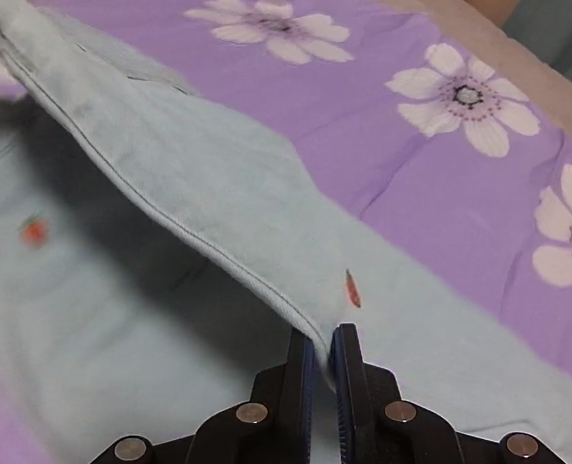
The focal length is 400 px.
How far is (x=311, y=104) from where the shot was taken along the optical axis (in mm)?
439

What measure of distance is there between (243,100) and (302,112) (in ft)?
0.217

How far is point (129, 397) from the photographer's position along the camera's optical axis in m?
0.176

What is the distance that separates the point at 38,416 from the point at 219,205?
0.481 ft

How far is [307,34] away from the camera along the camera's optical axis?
593 mm

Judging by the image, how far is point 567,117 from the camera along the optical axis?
69.9cm

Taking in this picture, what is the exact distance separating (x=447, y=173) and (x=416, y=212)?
0.339 feet

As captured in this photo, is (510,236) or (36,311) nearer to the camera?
(36,311)

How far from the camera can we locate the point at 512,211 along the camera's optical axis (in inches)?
16.25

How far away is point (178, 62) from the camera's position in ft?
1.350

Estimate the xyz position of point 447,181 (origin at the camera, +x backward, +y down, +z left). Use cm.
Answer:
(-42.0, -5.8, -18.2)

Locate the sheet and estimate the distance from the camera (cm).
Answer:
(452, 193), 40.7 cm

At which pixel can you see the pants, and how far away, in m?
(79, 309), 0.199 m

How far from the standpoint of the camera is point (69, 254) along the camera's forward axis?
0.701ft

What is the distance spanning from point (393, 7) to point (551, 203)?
0.441 metres

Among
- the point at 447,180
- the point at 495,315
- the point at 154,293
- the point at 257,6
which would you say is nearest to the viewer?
the point at 154,293

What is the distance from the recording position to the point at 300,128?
399 mm

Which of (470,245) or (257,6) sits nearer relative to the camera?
(470,245)

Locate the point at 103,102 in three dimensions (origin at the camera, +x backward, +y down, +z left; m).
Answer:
(-0.162, -0.059, 0.085)
